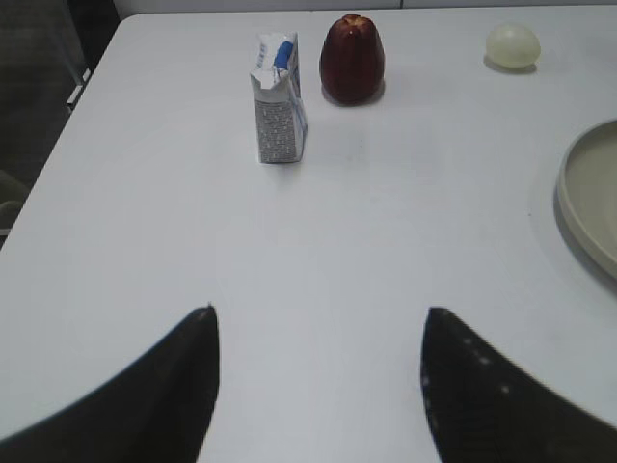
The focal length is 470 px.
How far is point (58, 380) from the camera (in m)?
0.31
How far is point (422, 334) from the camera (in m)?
0.33
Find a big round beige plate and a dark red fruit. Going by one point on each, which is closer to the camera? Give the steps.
Big round beige plate: pixel (590, 198), depth ≈ 40.4 cm
Dark red fruit: pixel (352, 60), depth ≈ 47.2 cm
Comparison: 40.4 < 47.2
Closer to the camera: big round beige plate
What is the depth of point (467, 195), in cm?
42.1
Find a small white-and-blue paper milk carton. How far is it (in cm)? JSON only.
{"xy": [278, 101], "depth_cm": 39.6}
